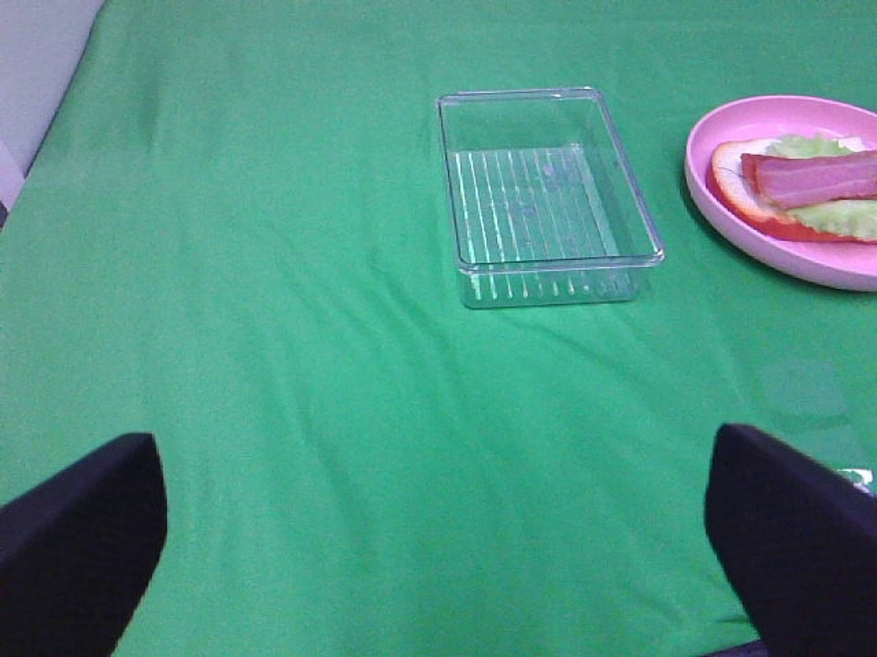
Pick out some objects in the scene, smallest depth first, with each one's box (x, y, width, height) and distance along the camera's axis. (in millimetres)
1. pink plate: [685, 96, 192, 196]; 453 mm
2. green lettuce leaf: [787, 200, 90, 40]; 490 mm
3. bacon slice: [741, 151, 136, 58]; 508 mm
4. green lettuce leaf: [766, 134, 86, 25]; 546 mm

